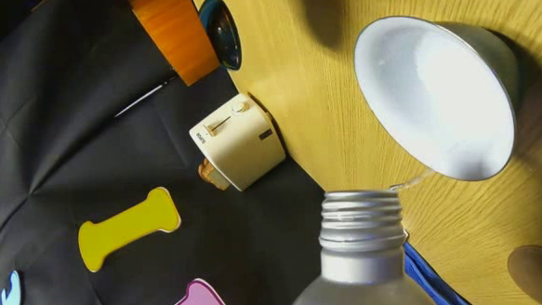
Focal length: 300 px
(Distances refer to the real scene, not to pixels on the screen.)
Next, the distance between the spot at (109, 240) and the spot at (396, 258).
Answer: Approximately 67.5 cm.
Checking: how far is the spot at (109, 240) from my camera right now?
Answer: Approximately 58.1 cm.
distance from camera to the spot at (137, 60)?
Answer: Approximately 71.6 cm.
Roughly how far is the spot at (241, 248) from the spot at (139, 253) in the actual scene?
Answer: Approximately 24.1 cm.
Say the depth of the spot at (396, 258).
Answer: Approximately 7.5 cm.
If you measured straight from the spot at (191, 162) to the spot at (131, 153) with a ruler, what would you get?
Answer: Approximately 16.0 cm.
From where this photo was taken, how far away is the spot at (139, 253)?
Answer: Approximately 58.4 cm.
